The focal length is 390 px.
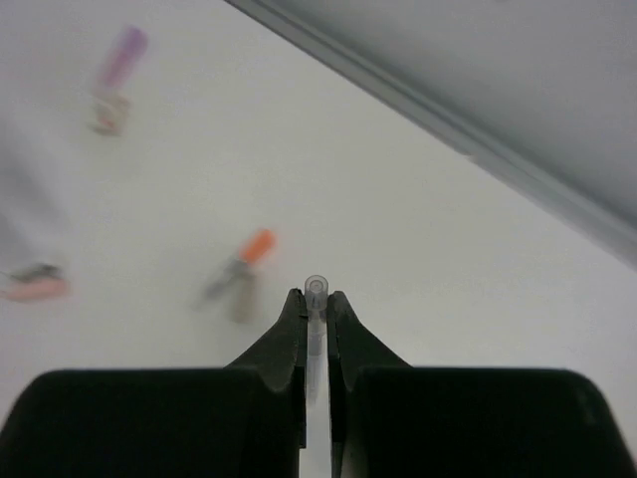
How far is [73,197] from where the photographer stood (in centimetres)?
50.8

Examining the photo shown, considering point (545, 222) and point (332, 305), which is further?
point (545, 222)

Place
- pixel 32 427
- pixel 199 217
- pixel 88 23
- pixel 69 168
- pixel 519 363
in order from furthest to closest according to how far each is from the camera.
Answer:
1. pixel 88 23
2. pixel 69 168
3. pixel 199 217
4. pixel 519 363
5. pixel 32 427

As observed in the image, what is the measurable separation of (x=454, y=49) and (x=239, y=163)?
0.990 feet

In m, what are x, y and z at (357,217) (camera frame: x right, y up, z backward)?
(0.038, 0.031, -0.461)

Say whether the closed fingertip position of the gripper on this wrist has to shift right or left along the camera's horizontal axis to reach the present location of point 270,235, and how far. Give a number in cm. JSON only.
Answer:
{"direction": "left", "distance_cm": 6.3}

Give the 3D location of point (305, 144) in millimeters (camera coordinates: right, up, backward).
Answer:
(-27, 127, -503)

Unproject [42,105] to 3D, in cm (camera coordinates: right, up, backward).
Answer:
(-41.7, 20.4, -56.9)

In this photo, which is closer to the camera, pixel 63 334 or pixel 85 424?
pixel 85 424

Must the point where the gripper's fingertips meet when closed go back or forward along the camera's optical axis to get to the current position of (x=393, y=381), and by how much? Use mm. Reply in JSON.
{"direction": "back", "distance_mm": 106}

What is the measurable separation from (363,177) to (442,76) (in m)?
0.185

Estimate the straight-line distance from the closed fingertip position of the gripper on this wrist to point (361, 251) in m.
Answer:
0.301

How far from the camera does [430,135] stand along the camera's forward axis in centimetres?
49.0

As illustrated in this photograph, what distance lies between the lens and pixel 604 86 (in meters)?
0.383

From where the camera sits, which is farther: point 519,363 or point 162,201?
point 162,201

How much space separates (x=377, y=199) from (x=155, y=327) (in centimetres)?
29.3

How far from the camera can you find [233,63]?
1.844ft

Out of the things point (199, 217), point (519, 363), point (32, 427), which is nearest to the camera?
point (32, 427)

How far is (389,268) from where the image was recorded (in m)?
0.437

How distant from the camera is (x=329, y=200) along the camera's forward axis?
47.2 centimetres

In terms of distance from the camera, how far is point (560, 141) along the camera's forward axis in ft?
1.520

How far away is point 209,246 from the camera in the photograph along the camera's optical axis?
18.32 inches

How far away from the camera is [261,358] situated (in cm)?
8.4

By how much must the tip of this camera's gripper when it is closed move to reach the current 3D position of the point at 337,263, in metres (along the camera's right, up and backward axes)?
(0.016, -0.001, -0.295)

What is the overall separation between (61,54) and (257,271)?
491 millimetres

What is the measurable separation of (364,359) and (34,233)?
561mm

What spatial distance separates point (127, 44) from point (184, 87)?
5.46 inches
